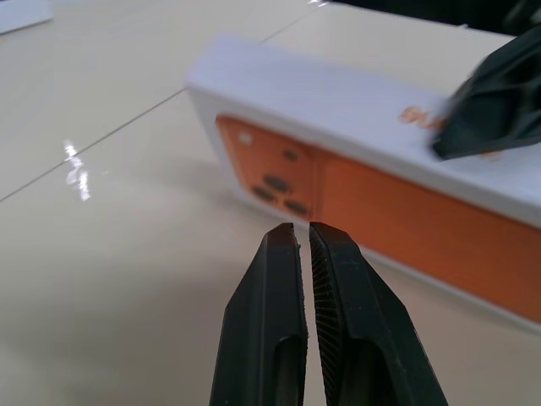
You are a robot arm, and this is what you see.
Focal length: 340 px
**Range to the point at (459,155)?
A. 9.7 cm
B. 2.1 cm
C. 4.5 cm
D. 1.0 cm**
A.

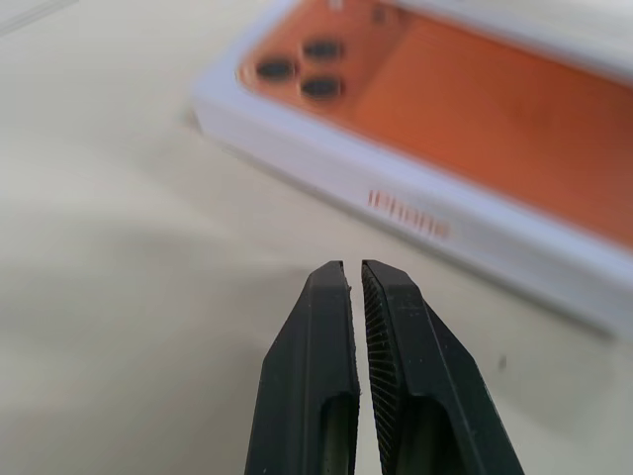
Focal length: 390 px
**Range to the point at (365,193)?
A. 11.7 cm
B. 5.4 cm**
A.

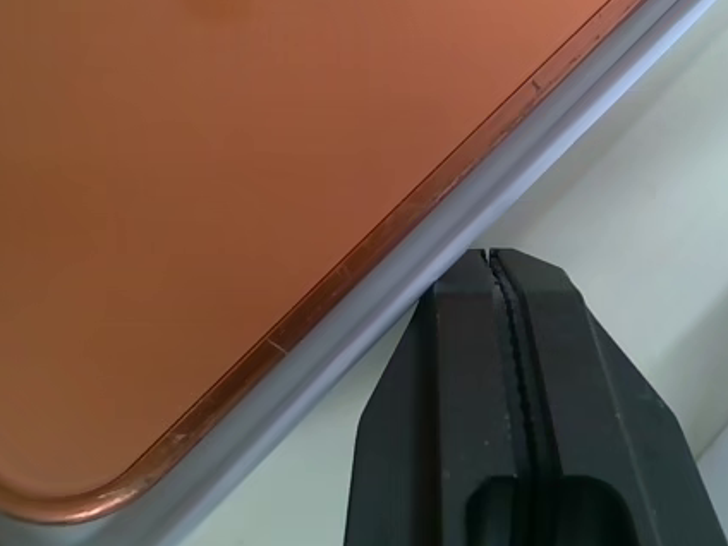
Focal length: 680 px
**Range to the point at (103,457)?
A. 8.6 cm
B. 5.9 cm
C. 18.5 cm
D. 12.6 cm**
A.

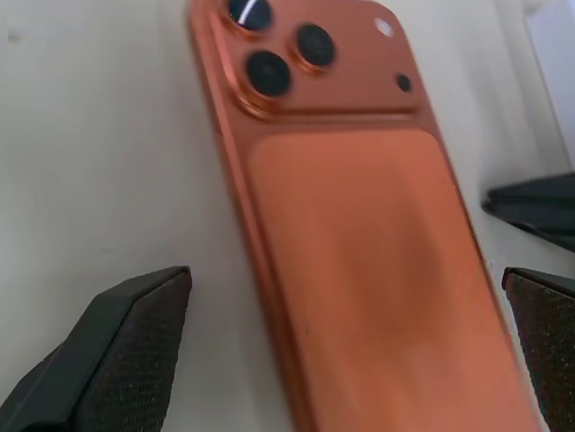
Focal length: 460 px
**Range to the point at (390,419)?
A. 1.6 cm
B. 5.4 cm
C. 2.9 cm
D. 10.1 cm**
D.

